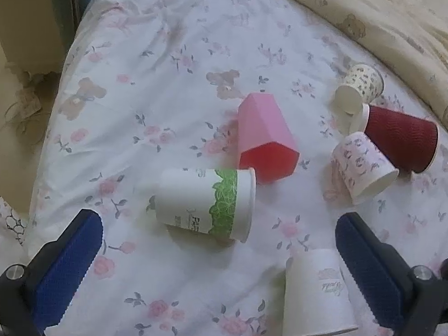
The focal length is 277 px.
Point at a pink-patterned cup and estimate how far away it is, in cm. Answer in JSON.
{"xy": [364, 167], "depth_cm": 28.4}
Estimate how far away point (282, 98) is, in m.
0.398
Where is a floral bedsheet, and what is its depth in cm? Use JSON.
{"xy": [171, 35], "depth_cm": 42.3}
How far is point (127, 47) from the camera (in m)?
0.382
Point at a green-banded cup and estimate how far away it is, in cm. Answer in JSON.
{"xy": [205, 202], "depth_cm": 22.3}
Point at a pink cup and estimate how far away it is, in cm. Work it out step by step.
Location: (265, 138)
Edge pixels: (237, 138), (293, 138)
Span in the image = 293 − 237 = 56 px
Physical span ≈ 5.9 cm
Depth = focal length × physical span / span in the image = 277 × 5.9 / 56 = 29.2 cm
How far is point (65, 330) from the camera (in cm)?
16.5
